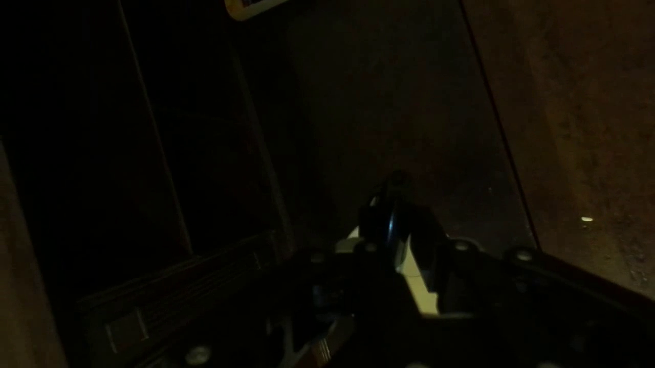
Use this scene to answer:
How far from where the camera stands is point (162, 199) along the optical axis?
0.27 metres

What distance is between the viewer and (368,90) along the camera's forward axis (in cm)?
36.7

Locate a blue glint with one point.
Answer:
[391, 225]

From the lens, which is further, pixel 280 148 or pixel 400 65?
pixel 280 148

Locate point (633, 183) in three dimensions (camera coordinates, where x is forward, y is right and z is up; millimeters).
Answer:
(316, 255, 2)

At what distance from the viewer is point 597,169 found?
1.059ft

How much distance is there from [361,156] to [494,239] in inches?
5.76

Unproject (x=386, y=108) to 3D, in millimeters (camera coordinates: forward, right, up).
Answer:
(364, 55, 76)

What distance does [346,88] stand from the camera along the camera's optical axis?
373 mm

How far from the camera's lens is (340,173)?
1.246ft

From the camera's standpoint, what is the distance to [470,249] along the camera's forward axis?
0.12 meters

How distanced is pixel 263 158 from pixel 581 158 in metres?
0.30

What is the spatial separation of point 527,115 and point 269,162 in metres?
0.25

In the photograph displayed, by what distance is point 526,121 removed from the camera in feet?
1.09

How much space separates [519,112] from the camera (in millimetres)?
335

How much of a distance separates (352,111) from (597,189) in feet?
0.74

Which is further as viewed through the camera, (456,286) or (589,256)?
(589,256)

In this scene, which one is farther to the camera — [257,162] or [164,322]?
[257,162]
